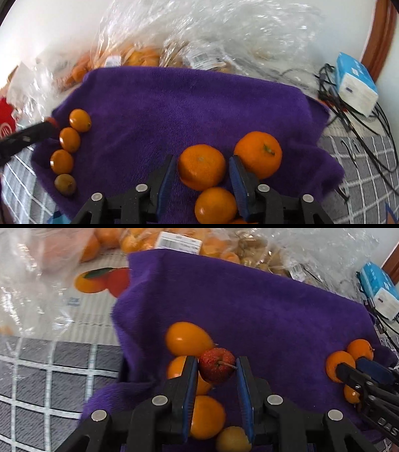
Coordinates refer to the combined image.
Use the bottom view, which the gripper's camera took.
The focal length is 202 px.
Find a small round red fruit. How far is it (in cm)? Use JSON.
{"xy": [217, 366], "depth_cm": 11.5}
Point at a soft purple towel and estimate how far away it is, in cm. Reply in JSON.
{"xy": [268, 313], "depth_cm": 24.2}
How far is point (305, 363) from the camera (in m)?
0.207
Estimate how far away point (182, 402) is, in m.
0.076
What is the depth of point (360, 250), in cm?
28.3
